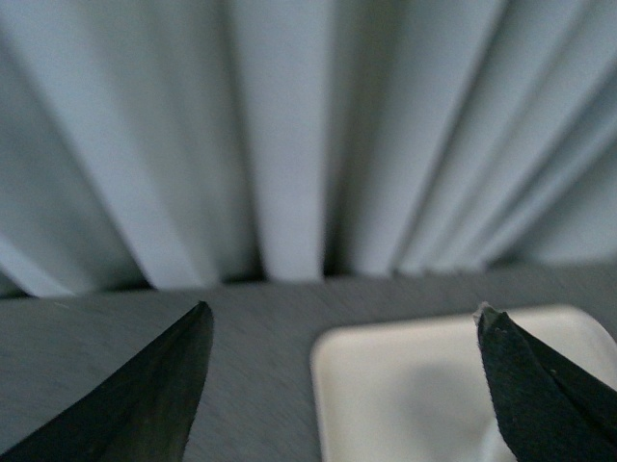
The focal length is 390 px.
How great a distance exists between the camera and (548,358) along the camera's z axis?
7.8 cm

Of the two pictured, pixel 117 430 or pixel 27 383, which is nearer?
pixel 117 430

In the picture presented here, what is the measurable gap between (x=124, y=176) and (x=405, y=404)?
0.328 metres

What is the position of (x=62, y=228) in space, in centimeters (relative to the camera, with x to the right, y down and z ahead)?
(-23.0, -0.7, 35.8)

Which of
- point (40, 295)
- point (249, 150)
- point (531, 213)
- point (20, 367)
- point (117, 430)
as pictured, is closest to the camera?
point (117, 430)

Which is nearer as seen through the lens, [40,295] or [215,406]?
[215,406]

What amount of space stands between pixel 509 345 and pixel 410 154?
0.245 m

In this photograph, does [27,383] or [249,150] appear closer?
[249,150]

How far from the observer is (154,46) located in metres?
0.242

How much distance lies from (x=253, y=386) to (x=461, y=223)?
10.12 inches

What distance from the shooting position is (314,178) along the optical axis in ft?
1.078

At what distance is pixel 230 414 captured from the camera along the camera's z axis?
0.361 meters

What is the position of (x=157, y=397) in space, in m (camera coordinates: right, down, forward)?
(-0.028, 0.031, 0.072)

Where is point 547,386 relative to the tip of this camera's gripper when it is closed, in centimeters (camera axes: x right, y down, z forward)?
(3.8, 0.8, -2.7)

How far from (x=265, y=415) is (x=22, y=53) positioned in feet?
1.104

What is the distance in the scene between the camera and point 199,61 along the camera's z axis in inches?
9.95

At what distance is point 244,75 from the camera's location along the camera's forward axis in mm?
264

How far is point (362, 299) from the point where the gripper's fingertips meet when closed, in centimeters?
35.6

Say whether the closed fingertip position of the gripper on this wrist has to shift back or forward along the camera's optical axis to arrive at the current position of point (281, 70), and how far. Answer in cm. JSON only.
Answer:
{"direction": "forward", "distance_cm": 15.7}

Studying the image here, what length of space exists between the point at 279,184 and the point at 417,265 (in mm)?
185

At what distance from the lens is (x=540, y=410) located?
76 mm

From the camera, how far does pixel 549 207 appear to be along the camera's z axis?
36.1cm

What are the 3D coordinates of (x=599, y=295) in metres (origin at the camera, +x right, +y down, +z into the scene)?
(0.341, 0.070, 0.446)

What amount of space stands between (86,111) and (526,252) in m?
0.432

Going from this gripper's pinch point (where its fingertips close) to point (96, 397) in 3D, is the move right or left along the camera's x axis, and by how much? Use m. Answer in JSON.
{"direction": "left", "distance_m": 0.046}

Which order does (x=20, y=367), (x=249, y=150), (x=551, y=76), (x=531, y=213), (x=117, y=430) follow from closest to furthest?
(x=117, y=430)
(x=551, y=76)
(x=249, y=150)
(x=531, y=213)
(x=20, y=367)

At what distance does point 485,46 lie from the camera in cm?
23.9
